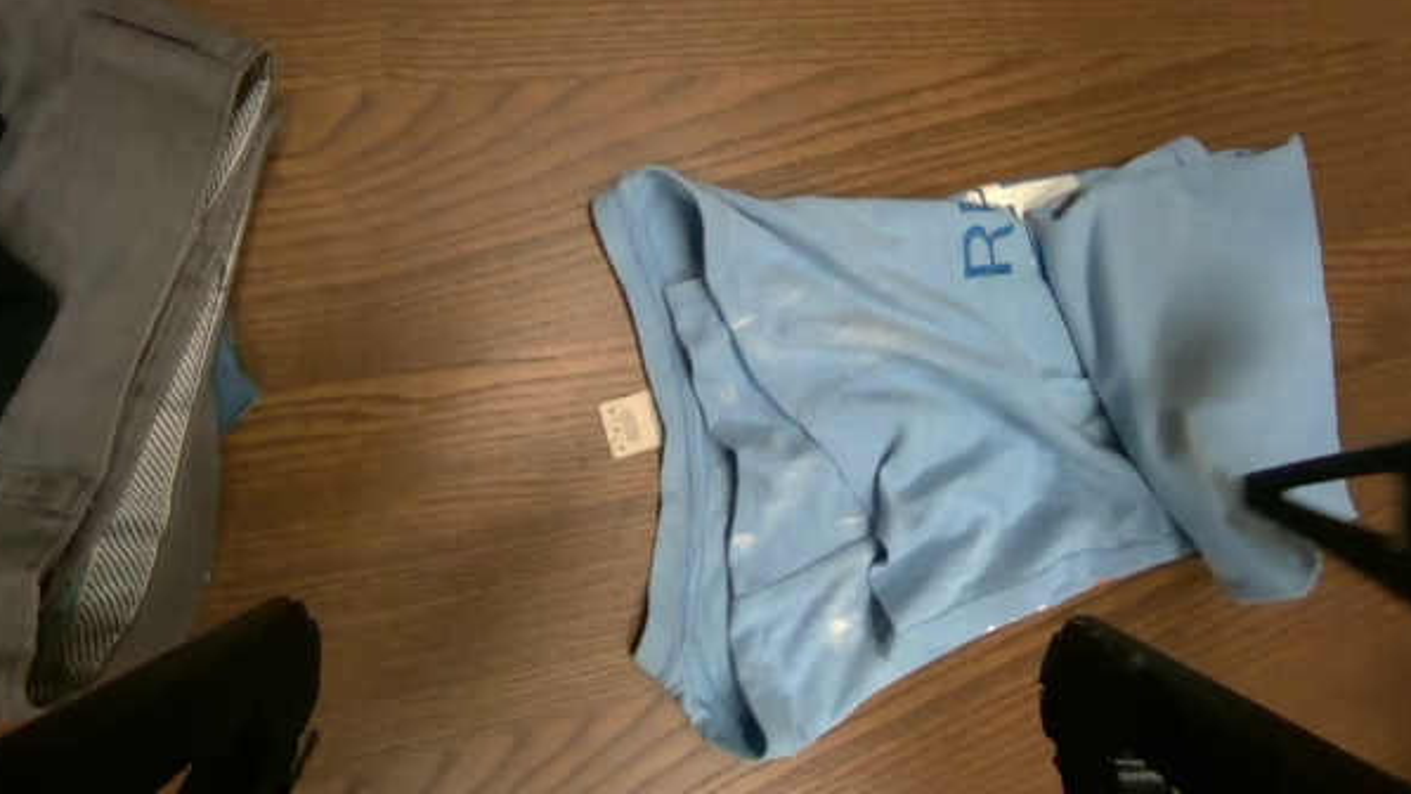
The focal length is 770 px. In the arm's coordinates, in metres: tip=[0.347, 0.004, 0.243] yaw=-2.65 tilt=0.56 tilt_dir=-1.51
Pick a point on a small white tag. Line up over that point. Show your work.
Small white tag: at (627, 414)
Spot straight below the gripper: (536, 472)
Error right in the picture: about 0.041 m
Error up in the picture: about 0.026 m
Picture right, in the arm's axes = (cos(yaw), sin(yaw)) = (cos(-2.65), sin(-2.65)) = (-0.882, -0.472)
Picture up, in the arm's axes = (-sin(yaw), cos(yaw)) = (0.472, -0.882)
Move = error right * picture right + error up * picture up = 0.041 * (-0.882, -0.472) + 0.026 * (0.472, -0.882) = (-0.024, -0.042) m
New position = tip + move = (0.347, 0.004) + (-0.024, -0.042) = (0.323, -0.038) m
Distance to move = sqrt((-0.024)^2 + (-0.042)^2) = 0.048 m
Lined up before the move (within 0.02 m)? 0.048 >= 0.02, so no
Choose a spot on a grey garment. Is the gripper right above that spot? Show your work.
Grey garment: at (119, 81)
Spot straight below the gripper: (536, 472)
Error right in the picture: about -0.136 m
Error up in the picture: about 0.128 m
Picture right, in the arm's axes = (cos(yaw), sin(yaw)) = (cos(-2.65), sin(-2.65)) = (-0.882, -0.472)
Picture up, in the arm's axes = (-sin(yaw), cos(yaw)) = (0.472, -0.882)
Move = error right * picture right + error up * picture up = -0.136 * (-0.882, -0.472) + 0.128 * (0.472, -0.882) = (0.180, -0.049) m
New position = tip + move = (0.347, 0.004) + (0.180, -0.049) = (0.527, -0.045) m
Distance to move = sqrt(0.180^2 + (-0.049)^2) = 0.187 m
Lined up (within 0.02 m)? 0.187 >= 0.02, so no
